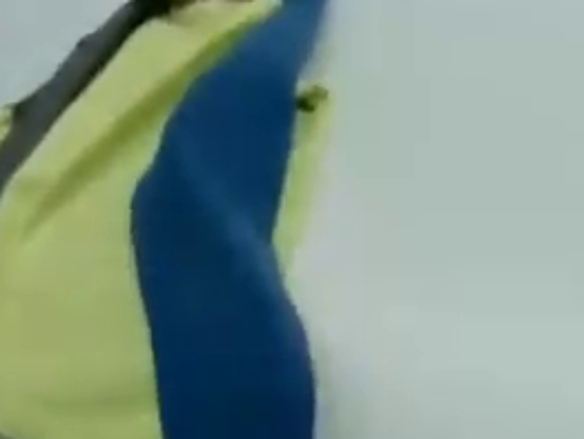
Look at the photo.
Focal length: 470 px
How long would a straight line from the point at (424,141) to the point at (96,326) be? (Unit: cm) Just the number. 19.7
How long would a straight line from the point at (290,70) to the point at (34,103) be? (Unit: cm) Just the number. 24.7
How long would a straight line from the point at (509,190) to the point at (344,186) be? (Unit: cm) Just the number. 8.3
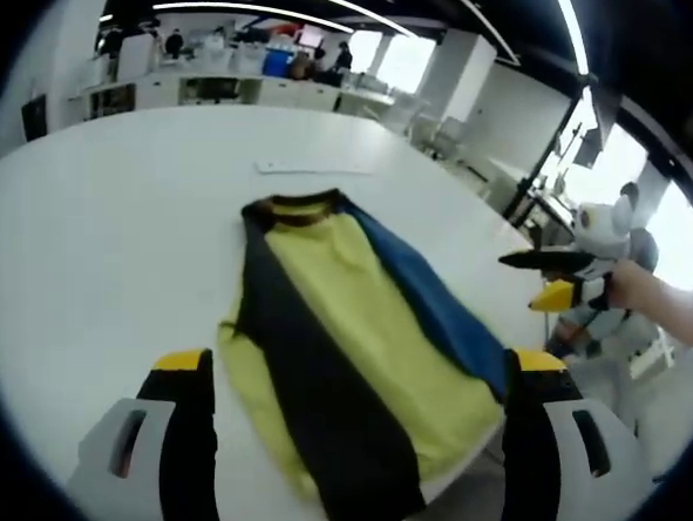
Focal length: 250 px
How long would a straight line from the point at (337,263) to the point at (382,38) be? (Unit: cm) Just the number. 802.3
How long would a straight line from the point at (192,107) to the point at (172,297) be? (Unit: cm) Just the number. 85.2
How long would a straight line from the point at (184,135) to the point at (439,329) be? (Unit: cm) Just the number. 71.7
